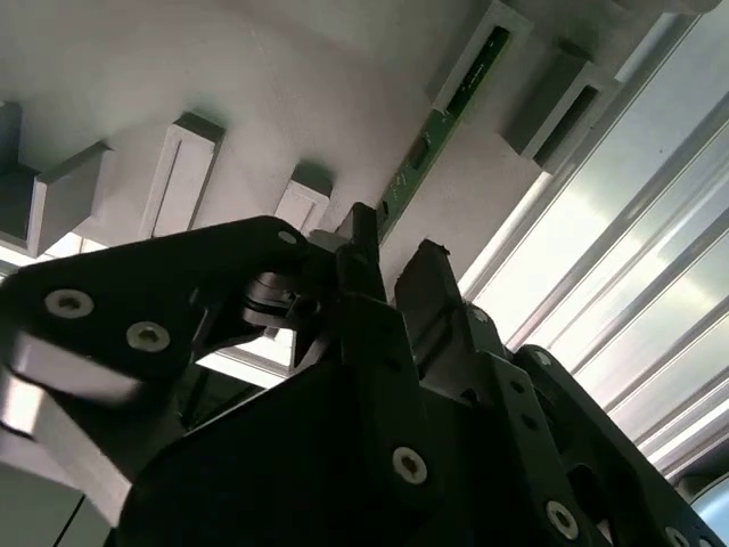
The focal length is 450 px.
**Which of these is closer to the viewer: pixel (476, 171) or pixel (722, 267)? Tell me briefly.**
From the camera's viewpoint, the closer of pixel (476, 171) and pixel (722, 267) is pixel (476, 171).

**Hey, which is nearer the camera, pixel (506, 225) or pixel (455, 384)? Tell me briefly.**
Between pixel (455, 384) and pixel (506, 225), the nearer to the camera turns out to be pixel (455, 384).

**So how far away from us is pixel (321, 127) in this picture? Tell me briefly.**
Along the camera's viewing axis, pixel (321, 127) is 17.4 centimeters out.

